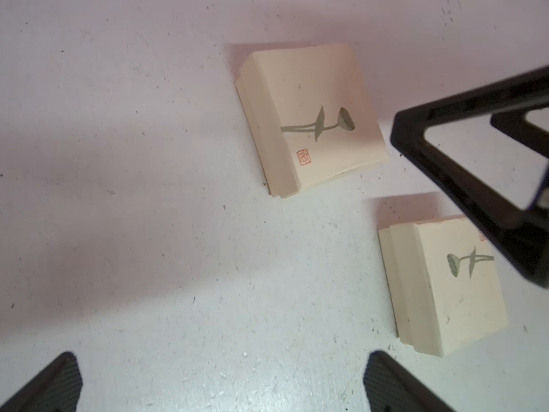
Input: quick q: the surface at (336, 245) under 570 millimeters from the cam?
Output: yes
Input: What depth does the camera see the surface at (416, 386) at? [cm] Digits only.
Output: 8.5
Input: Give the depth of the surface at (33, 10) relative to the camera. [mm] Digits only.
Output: 147
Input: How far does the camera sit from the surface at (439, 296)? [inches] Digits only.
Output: 9.3
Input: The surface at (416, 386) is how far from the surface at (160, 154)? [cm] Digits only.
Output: 15.8
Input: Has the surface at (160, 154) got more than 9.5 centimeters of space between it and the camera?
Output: yes
